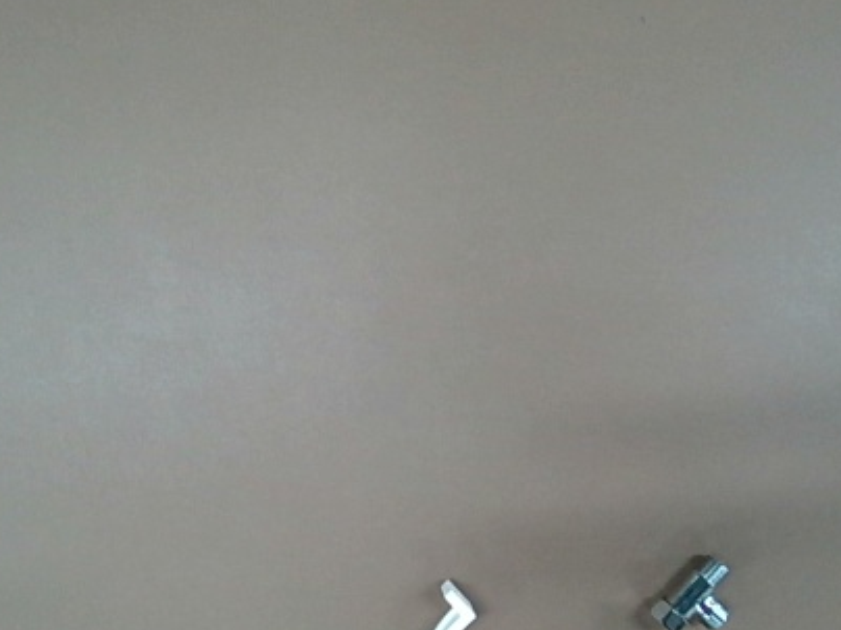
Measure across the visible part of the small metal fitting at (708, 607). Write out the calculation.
Actual size ~ 4.2 cm
Opposite edges: (678, 582), (725, 621)
Size in pixels = sqrt((725 - 678)**2 + (621 - 582)**2) = 61 px
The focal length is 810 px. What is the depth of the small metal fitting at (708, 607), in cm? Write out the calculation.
Distance from the camera = focal length * actual size / size in pixels = 810 * 4.2 / 61 = 55.8 cm
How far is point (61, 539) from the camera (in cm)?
55.8
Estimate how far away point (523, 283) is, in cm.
54.6
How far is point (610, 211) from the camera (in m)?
0.54
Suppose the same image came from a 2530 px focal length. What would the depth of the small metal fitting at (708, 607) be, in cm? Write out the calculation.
Distance from the camera = focal length * actual size / size in pixels = 2530 * 4.2 / 61 = 174.2 cm
